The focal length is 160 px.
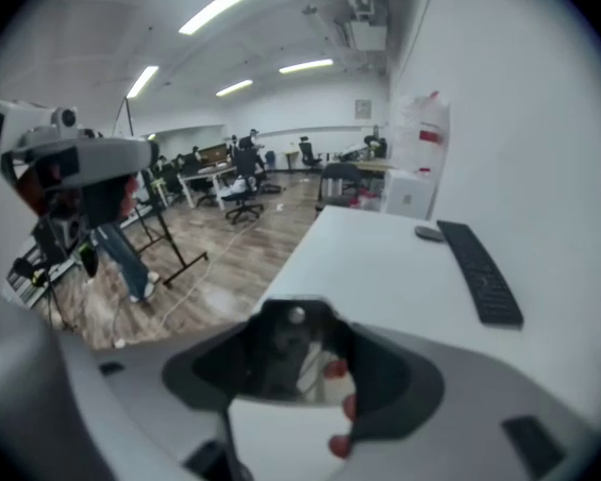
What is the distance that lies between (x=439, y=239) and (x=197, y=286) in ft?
5.952

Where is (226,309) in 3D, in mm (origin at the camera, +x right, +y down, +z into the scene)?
(-614, 564, 1169)

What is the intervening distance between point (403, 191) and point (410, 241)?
23.89 inches

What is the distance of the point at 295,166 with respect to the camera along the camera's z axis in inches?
228.86

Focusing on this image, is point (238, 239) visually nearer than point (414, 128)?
No

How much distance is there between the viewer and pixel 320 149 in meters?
5.102

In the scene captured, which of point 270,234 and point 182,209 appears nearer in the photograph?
point 270,234

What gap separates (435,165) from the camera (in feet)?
2.429

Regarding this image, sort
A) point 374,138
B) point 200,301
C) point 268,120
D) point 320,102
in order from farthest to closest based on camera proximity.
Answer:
point 268,120 > point 320,102 > point 374,138 > point 200,301

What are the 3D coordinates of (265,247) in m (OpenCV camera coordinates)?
(-0.429, 0.083, 1.910)

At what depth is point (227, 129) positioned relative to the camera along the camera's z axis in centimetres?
555.3

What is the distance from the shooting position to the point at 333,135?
4.690 m

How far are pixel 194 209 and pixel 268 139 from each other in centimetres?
395.6

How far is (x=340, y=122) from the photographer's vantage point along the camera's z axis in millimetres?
4344

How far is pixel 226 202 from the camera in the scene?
3.408 m

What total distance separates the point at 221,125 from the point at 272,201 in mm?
5176

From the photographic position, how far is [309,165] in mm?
5233

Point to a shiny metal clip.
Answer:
(297, 315)
